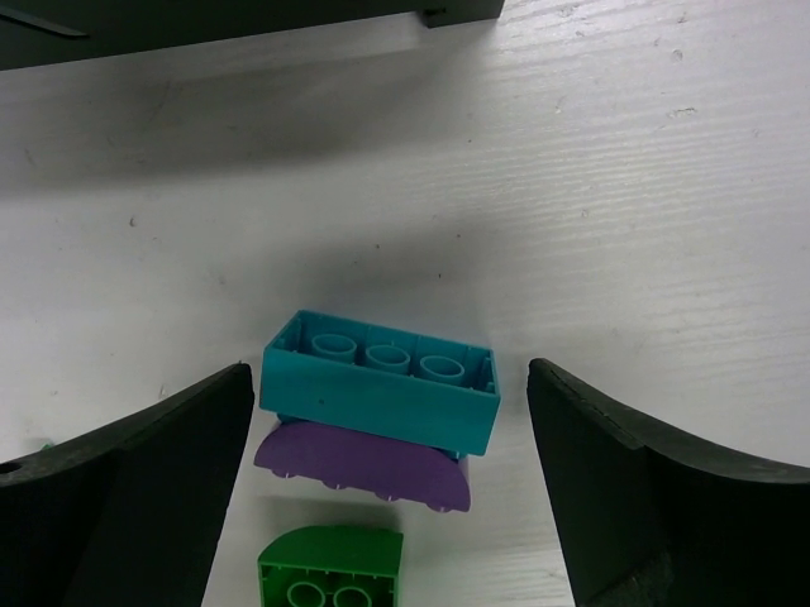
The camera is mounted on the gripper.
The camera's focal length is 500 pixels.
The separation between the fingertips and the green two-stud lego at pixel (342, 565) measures three inches.
